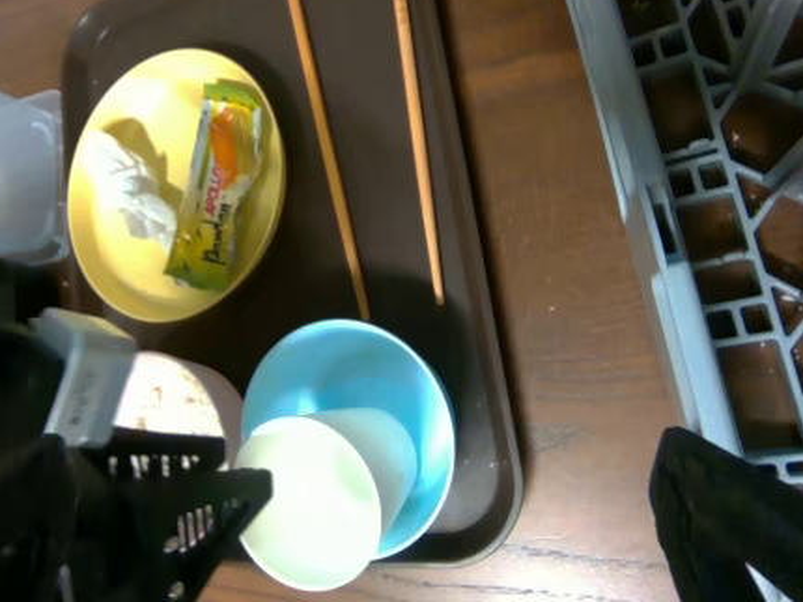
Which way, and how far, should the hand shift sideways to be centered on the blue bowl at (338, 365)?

Left 0.8cm.

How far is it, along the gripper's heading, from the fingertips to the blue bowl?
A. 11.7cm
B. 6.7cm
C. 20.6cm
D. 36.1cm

C. 20.6cm

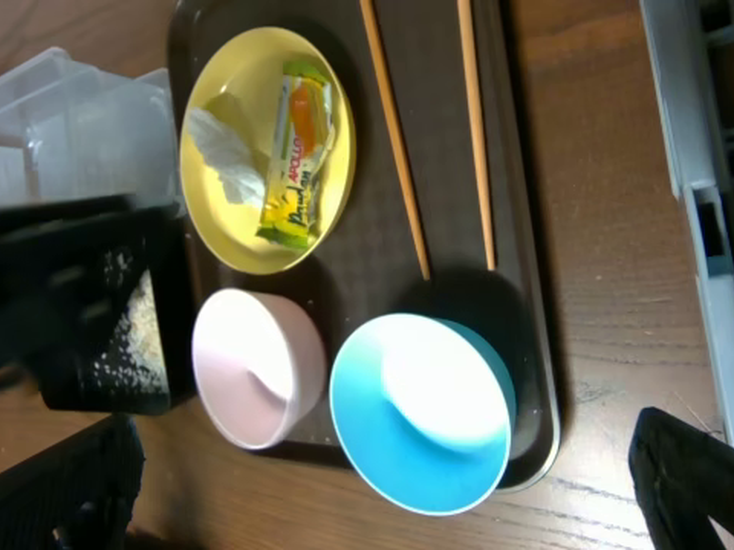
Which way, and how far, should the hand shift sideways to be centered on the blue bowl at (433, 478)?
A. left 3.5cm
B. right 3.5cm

B. right 3.5cm

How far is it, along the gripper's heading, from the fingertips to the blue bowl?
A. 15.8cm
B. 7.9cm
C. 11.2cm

A. 15.8cm

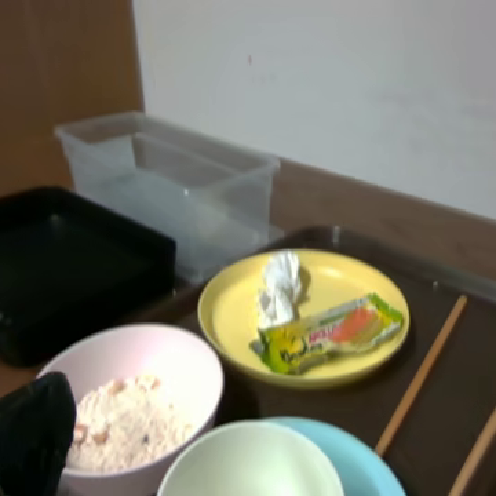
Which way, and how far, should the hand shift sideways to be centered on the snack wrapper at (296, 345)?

Right 0.8cm.

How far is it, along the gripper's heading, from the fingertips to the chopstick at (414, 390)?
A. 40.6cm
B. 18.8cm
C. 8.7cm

B. 18.8cm

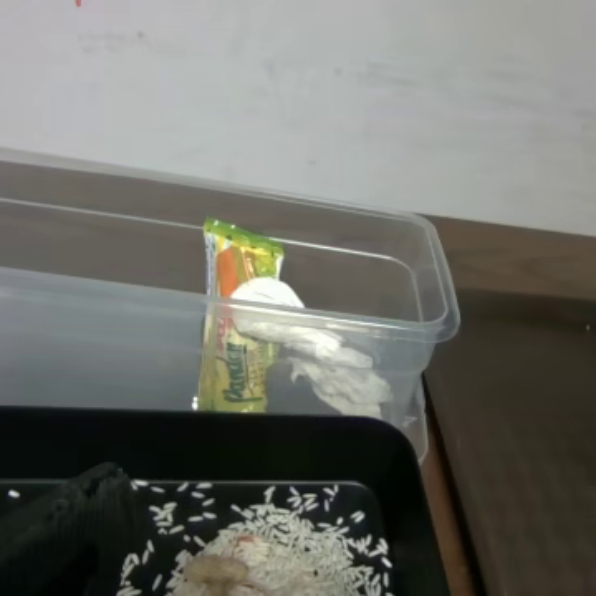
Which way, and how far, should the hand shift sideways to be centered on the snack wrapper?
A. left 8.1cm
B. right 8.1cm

A. left 8.1cm

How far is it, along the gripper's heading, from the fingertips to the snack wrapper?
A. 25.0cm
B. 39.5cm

A. 25.0cm

